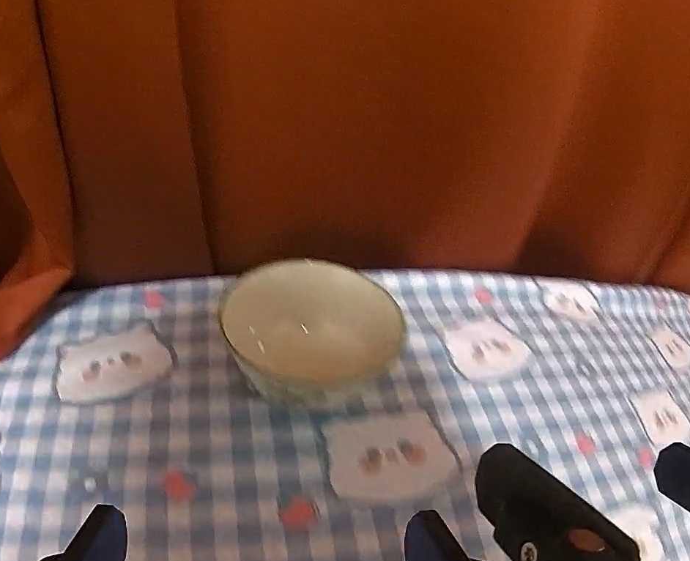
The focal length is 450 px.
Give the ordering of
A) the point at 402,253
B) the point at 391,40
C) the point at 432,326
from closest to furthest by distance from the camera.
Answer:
1. the point at 391,40
2. the point at 432,326
3. the point at 402,253

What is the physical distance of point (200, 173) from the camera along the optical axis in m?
0.35

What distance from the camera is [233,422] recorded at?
299 millimetres

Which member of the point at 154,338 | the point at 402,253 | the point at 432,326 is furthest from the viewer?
the point at 402,253

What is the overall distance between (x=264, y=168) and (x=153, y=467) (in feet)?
0.82

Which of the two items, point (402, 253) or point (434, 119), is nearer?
point (434, 119)

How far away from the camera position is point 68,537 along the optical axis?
0.668ft

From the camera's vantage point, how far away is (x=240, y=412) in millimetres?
307

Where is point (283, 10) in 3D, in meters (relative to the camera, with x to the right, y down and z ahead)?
(-0.032, -0.198, 0.282)

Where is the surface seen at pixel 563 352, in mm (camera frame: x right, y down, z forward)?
(231, 61, 431)

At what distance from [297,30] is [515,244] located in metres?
0.33

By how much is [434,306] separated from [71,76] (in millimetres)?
374

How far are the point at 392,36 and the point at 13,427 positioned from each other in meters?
0.41

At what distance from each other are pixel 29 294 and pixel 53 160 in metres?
0.12

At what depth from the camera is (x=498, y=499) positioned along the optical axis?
94 millimetres

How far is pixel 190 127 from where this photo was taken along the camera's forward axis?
1.039 feet

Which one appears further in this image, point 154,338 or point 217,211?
point 217,211

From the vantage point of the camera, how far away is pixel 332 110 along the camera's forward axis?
34.7 centimetres

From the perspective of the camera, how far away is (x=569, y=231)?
1.651ft

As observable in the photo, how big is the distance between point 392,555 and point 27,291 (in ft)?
1.12

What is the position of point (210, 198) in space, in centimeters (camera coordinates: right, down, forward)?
(-11.1, -7.3, 37.2)

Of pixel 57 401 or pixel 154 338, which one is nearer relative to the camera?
pixel 57 401

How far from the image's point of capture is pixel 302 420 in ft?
1.02
